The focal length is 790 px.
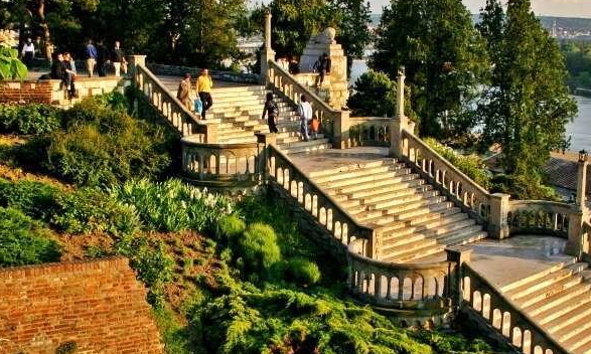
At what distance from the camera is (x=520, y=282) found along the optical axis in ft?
54.8

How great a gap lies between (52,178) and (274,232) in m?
5.02

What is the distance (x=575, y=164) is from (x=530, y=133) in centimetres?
2647

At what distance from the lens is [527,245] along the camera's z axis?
64.6 feet

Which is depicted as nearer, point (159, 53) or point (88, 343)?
point (88, 343)

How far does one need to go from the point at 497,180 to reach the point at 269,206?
12474mm

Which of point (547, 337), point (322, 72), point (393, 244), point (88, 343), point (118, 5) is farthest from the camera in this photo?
point (118, 5)

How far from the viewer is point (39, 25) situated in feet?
100

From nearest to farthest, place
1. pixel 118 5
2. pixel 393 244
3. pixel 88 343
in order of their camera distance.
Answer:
pixel 88 343
pixel 393 244
pixel 118 5

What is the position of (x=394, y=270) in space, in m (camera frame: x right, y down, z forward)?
(1.96, 1.84, 15.59)

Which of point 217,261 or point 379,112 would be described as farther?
point 379,112

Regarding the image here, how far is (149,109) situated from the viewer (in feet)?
73.9

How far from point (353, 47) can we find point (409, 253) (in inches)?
916

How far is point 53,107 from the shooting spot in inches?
808

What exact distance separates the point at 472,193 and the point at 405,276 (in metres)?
6.52

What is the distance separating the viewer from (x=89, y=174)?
17.7m

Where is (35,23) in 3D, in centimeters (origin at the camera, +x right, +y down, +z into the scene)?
(-995, -590, 3041)

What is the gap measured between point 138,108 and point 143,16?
14755 mm

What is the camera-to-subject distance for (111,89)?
22883 millimetres

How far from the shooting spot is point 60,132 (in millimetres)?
18221

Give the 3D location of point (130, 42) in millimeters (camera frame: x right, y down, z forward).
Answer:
(-7777, -6352, 37265)

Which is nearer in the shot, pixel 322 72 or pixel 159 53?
pixel 322 72

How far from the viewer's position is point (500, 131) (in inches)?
1582
